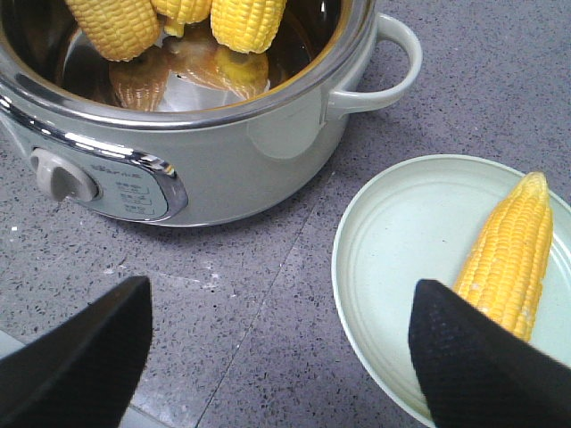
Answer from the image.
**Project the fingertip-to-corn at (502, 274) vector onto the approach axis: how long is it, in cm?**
14.2

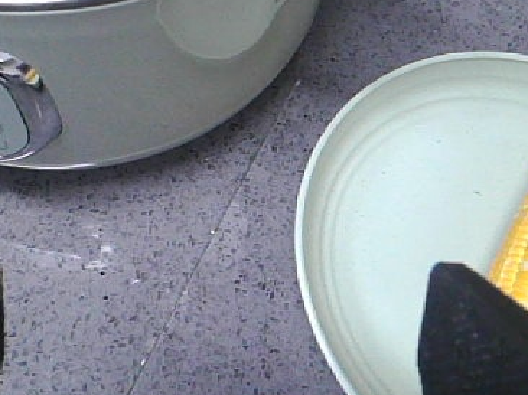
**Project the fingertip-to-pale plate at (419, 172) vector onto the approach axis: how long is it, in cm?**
20.4

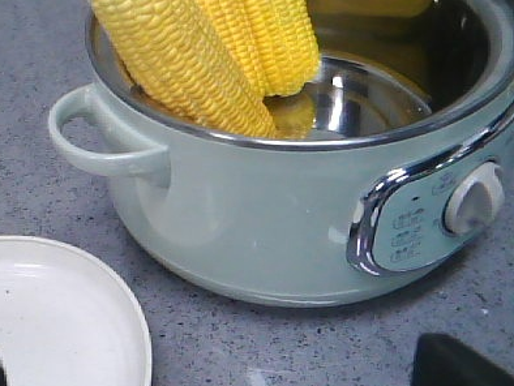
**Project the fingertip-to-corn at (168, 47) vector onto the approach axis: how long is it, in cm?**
21.0

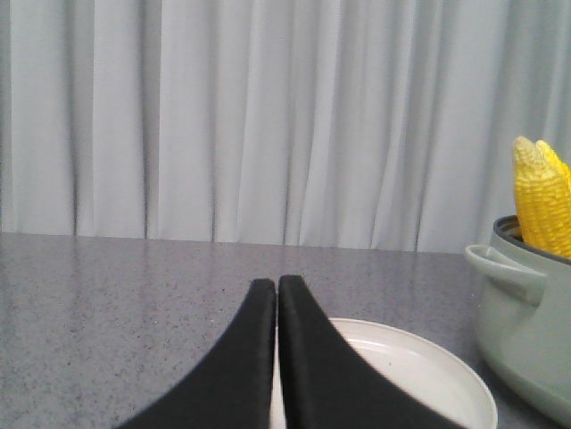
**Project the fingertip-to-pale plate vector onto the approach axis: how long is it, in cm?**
20.5

